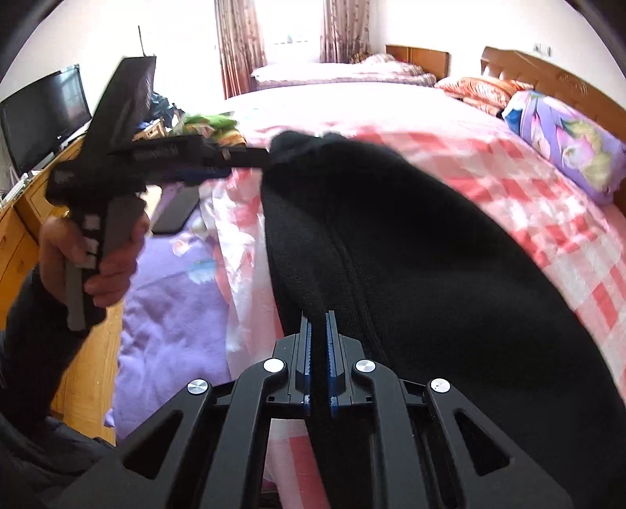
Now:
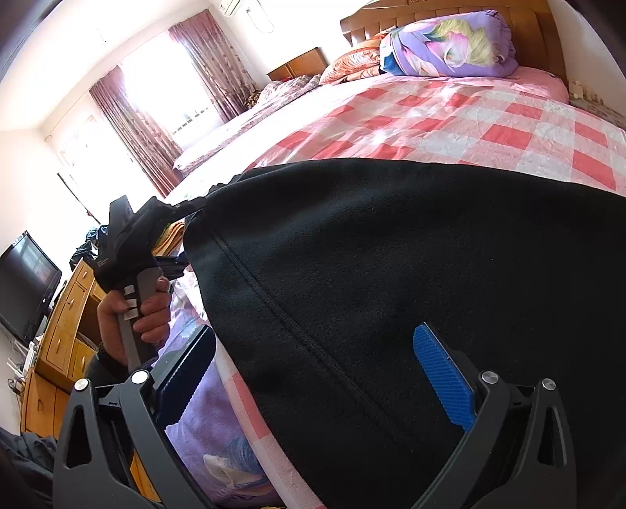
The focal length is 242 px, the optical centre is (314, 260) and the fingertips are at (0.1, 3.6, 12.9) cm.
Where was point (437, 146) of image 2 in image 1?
[566, 276]
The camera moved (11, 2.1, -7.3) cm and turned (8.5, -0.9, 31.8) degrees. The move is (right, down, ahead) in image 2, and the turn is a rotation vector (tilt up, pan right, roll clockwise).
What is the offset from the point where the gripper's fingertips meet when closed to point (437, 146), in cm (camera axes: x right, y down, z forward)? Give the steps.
Same point in image 1: (566, 276)
Lens distortion: too large to triangulate
Depth by eye ≈ 23.0 cm
Right of the camera ≈ 14.2 cm
Down from the camera ≈ -13.1 cm
From the fingertips = (right, down, depth) − fingertips = (14.2, -13.1, 23.0) − (0.1, 3.6, 12.9) = (14.1, -16.7, 10.1) cm
Between the fingers? no
